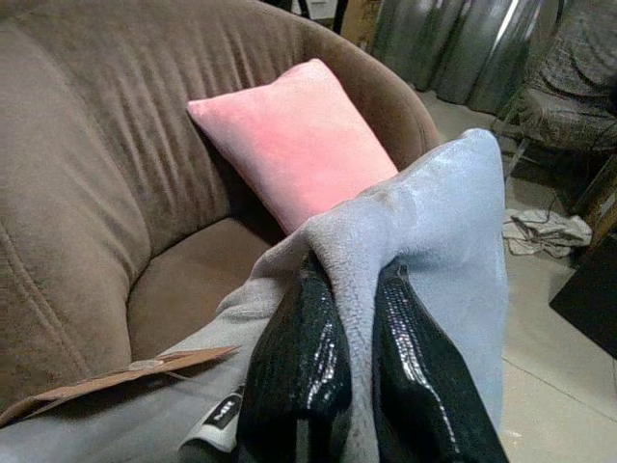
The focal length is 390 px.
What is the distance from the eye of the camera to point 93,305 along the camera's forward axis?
1.116 feet

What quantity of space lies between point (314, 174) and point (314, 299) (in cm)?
51.6

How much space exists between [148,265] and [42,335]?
336 mm

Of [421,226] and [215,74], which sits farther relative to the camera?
[215,74]

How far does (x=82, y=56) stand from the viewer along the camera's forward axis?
0.481 m

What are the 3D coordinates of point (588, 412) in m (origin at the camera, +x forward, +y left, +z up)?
(0.977, -0.694, -0.447)

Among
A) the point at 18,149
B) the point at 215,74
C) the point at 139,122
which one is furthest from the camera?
the point at 215,74

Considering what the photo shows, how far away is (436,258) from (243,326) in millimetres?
61

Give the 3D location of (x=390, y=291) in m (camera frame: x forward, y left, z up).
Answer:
(0.071, -0.014, -0.011)

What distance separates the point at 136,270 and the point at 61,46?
0.288 m

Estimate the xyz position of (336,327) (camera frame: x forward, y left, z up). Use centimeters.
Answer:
(6.6, -0.4, -1.6)

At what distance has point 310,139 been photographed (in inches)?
23.27

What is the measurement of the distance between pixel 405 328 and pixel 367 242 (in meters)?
0.022

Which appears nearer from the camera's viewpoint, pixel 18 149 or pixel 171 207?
pixel 18 149

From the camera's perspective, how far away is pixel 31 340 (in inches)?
10.36

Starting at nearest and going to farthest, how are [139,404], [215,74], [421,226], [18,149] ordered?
1. [139,404]
2. [421,226]
3. [18,149]
4. [215,74]

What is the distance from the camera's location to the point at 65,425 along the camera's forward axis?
0.281ft

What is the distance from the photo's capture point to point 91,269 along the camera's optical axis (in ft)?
1.210

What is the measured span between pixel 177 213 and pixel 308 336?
585mm

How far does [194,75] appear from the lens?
2.015 feet

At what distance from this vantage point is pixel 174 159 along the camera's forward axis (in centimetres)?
58.4

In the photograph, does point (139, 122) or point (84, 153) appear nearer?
point (84, 153)

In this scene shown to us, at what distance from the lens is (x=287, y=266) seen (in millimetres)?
107
